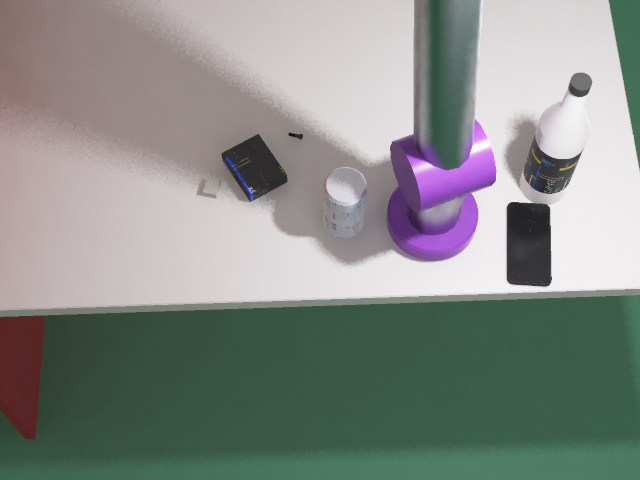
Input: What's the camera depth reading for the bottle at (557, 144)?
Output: 1.65 meters
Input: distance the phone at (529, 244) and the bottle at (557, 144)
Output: 0.20 meters
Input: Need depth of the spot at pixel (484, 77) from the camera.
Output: 1.92 meters
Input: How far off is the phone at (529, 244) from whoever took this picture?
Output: 1.78 meters
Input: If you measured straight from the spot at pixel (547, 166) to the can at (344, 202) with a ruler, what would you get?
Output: 0.32 meters
